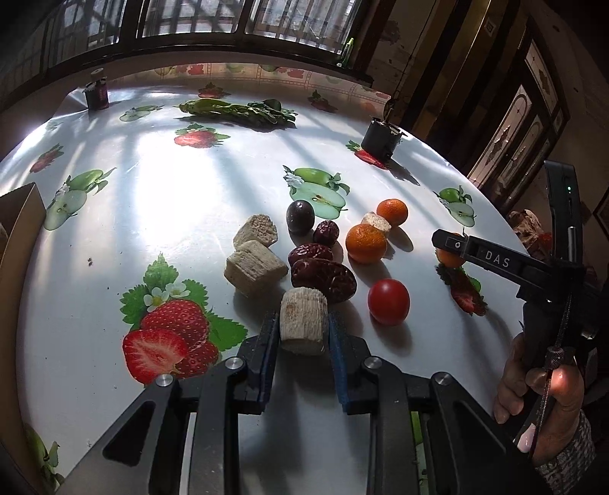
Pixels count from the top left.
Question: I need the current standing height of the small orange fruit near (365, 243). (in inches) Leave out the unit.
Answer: 1.0

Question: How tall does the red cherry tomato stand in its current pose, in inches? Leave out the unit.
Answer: 1.0

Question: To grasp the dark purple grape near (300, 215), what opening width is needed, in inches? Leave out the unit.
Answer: 0.9

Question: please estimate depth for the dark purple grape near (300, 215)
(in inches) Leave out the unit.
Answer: 6.9

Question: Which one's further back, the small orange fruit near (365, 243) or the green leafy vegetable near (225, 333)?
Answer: small orange fruit

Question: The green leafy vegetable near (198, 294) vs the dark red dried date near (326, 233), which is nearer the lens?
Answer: green leafy vegetable

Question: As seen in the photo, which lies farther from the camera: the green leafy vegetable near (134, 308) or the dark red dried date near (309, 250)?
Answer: dark red dried date

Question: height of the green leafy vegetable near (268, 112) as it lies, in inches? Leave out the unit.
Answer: 1.0

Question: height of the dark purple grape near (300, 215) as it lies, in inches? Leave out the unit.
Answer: 0.9

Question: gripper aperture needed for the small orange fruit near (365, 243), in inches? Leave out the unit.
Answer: 1.3

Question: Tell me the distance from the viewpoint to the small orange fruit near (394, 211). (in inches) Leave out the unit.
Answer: 8.4

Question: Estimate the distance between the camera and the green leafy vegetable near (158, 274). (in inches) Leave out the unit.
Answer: 5.1

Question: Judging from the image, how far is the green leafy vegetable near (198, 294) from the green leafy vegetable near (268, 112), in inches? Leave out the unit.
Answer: 12.1

